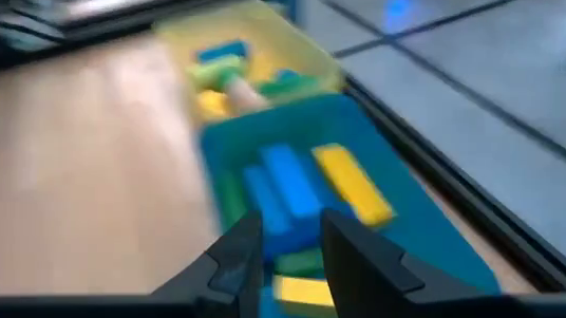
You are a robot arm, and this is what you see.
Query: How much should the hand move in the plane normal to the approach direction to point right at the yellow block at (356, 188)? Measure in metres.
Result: 0.065 metres to the right, 0.047 metres down
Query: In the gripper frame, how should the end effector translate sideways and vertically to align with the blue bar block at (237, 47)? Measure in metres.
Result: 0.033 metres to the left, 0.050 metres up
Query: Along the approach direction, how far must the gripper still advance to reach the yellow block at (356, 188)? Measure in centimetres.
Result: 13.9 centimetres
